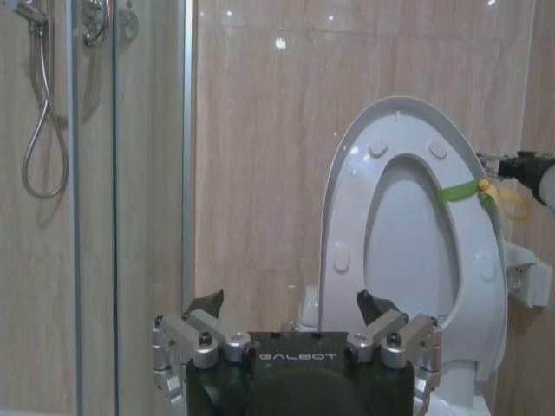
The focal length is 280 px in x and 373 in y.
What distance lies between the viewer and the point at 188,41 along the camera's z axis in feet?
2.890

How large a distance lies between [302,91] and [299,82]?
2.2 centimetres

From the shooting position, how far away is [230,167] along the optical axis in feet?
3.076

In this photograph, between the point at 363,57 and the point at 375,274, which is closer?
the point at 375,274

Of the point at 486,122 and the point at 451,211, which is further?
the point at 486,122

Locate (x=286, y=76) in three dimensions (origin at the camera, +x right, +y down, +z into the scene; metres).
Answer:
(0.017, -0.332, 0.907)

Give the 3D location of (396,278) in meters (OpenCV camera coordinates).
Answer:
(0.261, 0.111, 0.634)

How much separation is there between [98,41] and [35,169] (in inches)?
24.64

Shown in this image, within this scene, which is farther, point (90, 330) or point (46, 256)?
point (46, 256)

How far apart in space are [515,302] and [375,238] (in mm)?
631

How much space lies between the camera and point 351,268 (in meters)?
0.585

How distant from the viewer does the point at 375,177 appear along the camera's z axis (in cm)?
60.7

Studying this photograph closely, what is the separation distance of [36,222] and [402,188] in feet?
3.735

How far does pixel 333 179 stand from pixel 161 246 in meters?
0.539

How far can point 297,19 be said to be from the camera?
897 mm

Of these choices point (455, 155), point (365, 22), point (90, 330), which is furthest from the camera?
point (365, 22)

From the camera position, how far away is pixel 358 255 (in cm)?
58.7

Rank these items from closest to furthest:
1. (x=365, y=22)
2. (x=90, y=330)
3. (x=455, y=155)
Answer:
(x=90, y=330) → (x=455, y=155) → (x=365, y=22)

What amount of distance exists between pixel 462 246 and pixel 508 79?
23.15 inches

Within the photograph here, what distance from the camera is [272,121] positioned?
0.920m

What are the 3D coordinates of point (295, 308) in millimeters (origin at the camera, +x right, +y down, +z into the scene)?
(48, 245, 965)

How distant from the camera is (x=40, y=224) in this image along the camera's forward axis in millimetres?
934

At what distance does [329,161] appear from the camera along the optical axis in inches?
36.22
